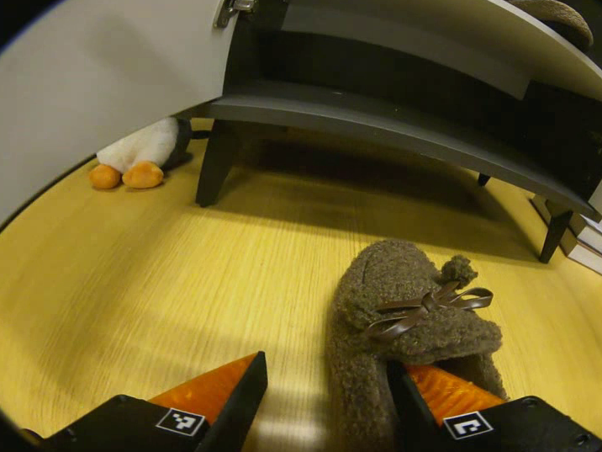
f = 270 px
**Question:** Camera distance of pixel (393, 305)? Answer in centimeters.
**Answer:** 12.2 cm from the camera.

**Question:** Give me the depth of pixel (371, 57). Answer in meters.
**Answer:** Around 0.356 m.

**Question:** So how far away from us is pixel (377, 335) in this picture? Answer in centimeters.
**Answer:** Pixel (377, 335) sits about 11.1 cm away.

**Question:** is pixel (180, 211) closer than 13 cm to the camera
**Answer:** No

